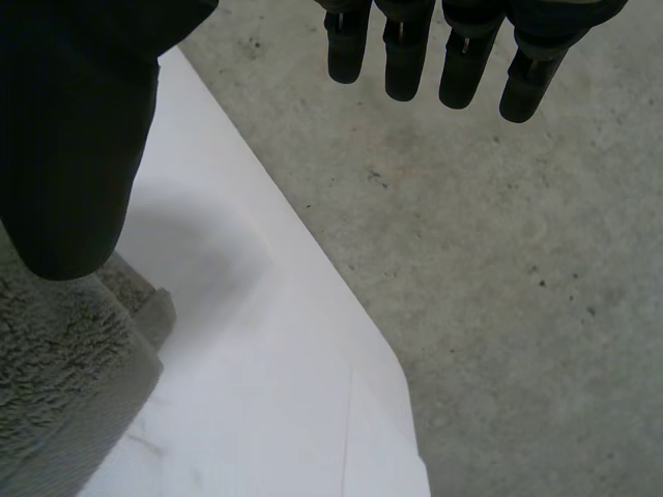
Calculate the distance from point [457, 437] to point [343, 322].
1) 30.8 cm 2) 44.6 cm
1
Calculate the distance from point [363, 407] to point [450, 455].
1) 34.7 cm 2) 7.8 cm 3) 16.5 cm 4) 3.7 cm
1
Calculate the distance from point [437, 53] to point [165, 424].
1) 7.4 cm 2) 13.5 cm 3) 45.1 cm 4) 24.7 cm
3
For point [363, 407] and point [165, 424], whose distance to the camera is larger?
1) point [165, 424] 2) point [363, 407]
2
